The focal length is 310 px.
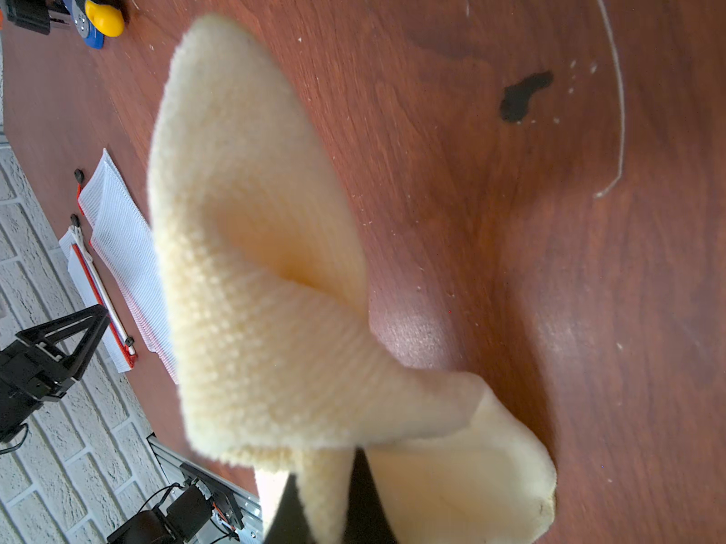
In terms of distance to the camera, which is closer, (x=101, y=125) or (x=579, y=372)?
(x=579, y=372)

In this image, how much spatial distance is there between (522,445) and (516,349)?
4.0cm

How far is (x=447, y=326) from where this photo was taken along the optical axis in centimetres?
16.6

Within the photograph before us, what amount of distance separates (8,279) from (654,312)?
99.8cm

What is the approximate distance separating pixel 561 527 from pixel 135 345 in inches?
23.94

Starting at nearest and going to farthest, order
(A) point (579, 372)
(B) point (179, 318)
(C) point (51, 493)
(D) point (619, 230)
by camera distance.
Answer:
(B) point (179, 318) < (D) point (619, 230) < (A) point (579, 372) < (C) point (51, 493)

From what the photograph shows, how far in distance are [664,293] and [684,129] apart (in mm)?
51

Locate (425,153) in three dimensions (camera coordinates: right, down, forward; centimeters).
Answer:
(2.8, -5.0, 14.1)

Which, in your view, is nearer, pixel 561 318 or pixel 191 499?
pixel 561 318

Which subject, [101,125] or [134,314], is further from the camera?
[134,314]

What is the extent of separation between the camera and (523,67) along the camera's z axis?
0.11m

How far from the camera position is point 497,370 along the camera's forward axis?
0.16 m

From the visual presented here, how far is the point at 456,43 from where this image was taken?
0.12 metres

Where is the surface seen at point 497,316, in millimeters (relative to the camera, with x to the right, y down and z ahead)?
(63, 19, 150)

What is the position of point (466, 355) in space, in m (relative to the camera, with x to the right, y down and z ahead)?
(0.053, 0.041, 0.166)

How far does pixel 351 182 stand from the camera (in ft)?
0.55

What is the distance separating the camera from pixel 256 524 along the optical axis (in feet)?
1.48

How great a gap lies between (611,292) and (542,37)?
0.292ft

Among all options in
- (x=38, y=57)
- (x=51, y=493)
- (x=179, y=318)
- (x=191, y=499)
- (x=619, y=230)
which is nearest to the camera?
(x=179, y=318)

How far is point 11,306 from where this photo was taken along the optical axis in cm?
59.3

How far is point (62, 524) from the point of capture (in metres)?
0.59

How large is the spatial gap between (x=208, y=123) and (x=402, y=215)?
115 millimetres

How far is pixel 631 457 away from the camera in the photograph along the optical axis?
0.464 feet
